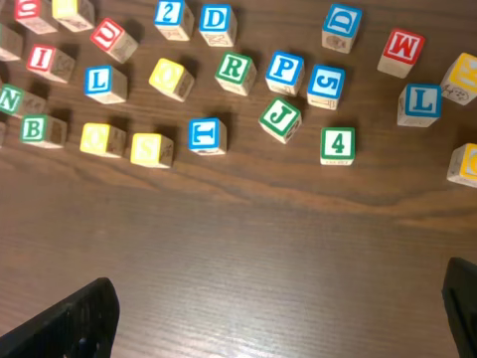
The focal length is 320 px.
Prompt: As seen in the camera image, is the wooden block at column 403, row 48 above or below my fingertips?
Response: above

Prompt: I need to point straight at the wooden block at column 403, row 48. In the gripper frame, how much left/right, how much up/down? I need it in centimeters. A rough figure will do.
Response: 12 centimeters right, then 6 centimeters up

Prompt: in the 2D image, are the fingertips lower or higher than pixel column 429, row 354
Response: higher

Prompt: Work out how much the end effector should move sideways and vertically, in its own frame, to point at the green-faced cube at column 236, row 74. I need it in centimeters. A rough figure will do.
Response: 3 centimeters left, then 3 centimeters up

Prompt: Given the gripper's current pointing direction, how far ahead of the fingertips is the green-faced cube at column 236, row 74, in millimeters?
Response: about 259 millimeters

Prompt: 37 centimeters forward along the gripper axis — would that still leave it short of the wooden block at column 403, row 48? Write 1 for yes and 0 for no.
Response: 0

